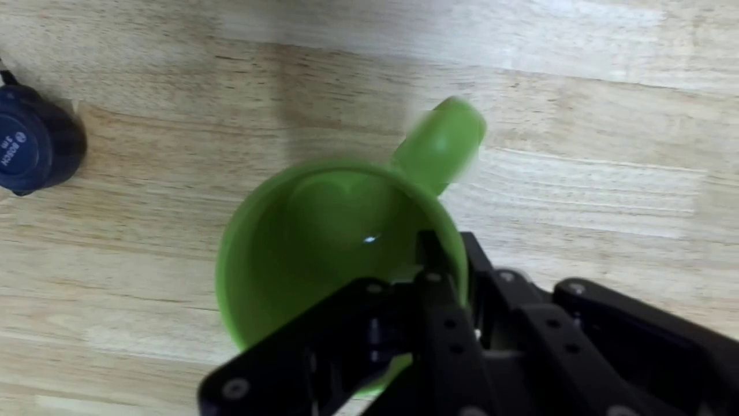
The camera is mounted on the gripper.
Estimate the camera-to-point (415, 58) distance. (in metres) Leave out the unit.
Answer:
0.281
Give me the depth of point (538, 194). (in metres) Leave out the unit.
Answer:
0.305
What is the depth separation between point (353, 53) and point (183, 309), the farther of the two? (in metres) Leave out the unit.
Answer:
0.059
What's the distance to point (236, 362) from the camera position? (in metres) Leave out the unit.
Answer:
0.092
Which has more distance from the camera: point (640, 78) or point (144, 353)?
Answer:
point (144, 353)
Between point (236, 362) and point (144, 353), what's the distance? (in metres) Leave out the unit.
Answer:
0.320
